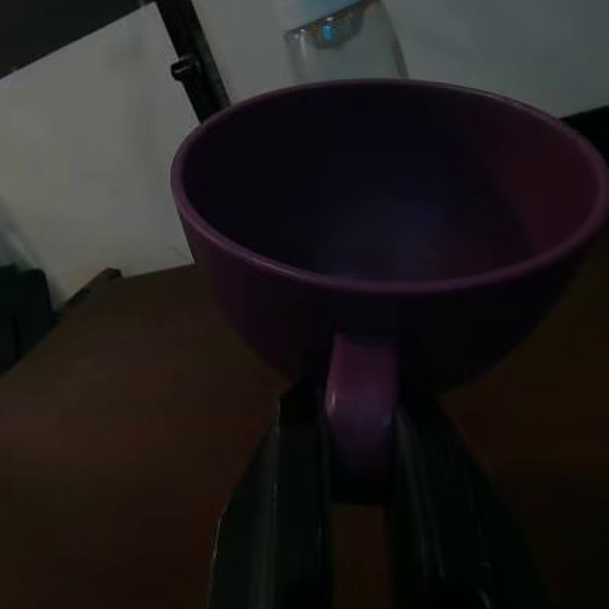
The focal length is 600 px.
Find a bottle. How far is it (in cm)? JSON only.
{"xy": [341, 35], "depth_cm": 34.8}
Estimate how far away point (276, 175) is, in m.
0.158
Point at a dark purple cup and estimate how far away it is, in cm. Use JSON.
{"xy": [386, 231], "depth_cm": 17.1}
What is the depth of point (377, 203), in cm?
16.9
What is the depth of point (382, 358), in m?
0.092
